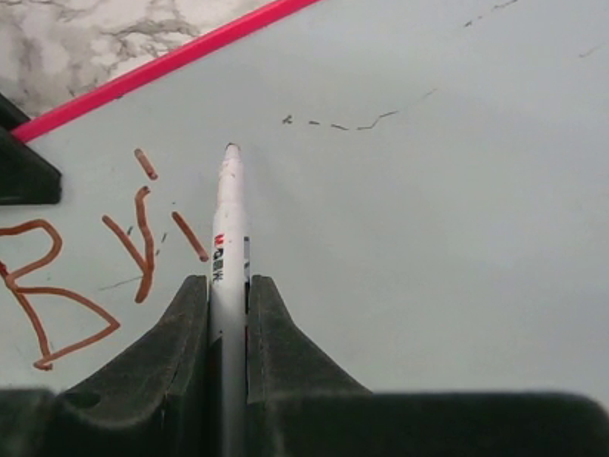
Operator: Ranking the spot at (x=299, y=64) and the spot at (x=308, y=252) by distance from the camera, which comes out farther? Tell me briefly.
Robot: The spot at (x=308, y=252) is the more distant one.
Operator: Ranking the spot at (x=315, y=2) and the spot at (x=581, y=119) by distance from the camera, which comes out farther? Tell me briefly.
Robot: The spot at (x=581, y=119) is the more distant one.
Operator: Can you tell how far the spot at (x=416, y=79) is from the camera? No need to be exact. Tell me briefly.
Robot: It's about 213 millimetres away.
Operator: Find the distance between the spot at (x=563, y=2) and the camera. No need to be exact. Tell me briefly.
Robot: Around 208 millimetres.
Operator: What's the depth of the spot at (x=501, y=61) in this frame? No need to be exact. Tell me briefly.
Robot: Close to 215 millimetres.
Operator: How long would a straight line from the spot at (x=416, y=79) to the spot at (x=501, y=61) be? No need to be exact. Tell me briefly.
Robot: I'd say 32 millimetres.
Operator: The spot at (x=308, y=252) to the spot at (x=315, y=2), how far? No need to be exact. Tell me briefly.
Robot: Just about 96 millimetres.
